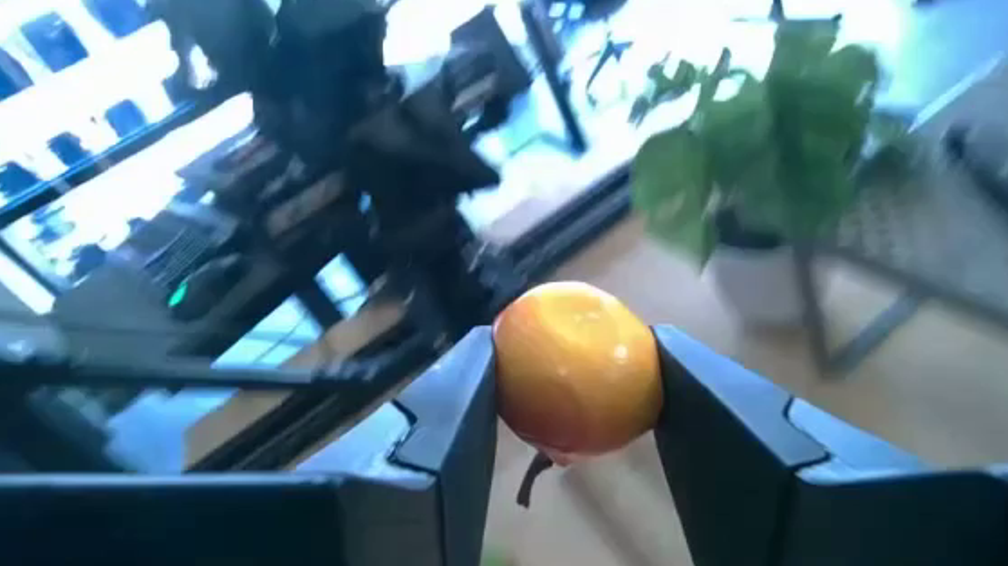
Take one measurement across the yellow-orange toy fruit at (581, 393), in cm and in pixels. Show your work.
Real size ≈ 2.8 cm
Endpoints: (558, 283), (594, 456)
Size in the image = √((594 - 558)² + (456 - 283)²) = 177 px
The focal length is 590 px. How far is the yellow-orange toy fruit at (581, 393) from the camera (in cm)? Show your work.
Distance from the camera = focal length × real size / size in the image = 590 × 2.8 / 177 = 9.3 cm
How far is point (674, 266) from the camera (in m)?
0.574
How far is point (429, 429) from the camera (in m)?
0.066
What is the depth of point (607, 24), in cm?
350.6
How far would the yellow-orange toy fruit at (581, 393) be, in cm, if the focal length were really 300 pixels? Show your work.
Distance from the camera = focal length × real size / size in the image = 300 × 2.8 / 177 = 4.7 cm
